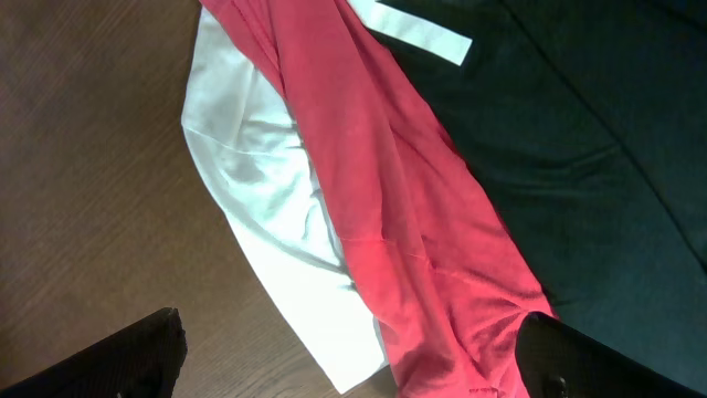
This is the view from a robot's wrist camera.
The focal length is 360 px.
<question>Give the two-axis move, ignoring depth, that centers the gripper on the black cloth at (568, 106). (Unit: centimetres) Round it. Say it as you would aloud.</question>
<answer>Right: twelve centimetres and up: three centimetres.</answer>
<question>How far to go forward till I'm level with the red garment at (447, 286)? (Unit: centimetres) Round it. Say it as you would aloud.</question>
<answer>Eleven centimetres.</answer>
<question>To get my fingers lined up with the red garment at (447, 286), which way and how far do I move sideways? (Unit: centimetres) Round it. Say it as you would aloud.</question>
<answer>Right: six centimetres.</answer>
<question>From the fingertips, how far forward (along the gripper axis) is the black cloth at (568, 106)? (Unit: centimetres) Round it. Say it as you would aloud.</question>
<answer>Thirteen centimetres.</answer>
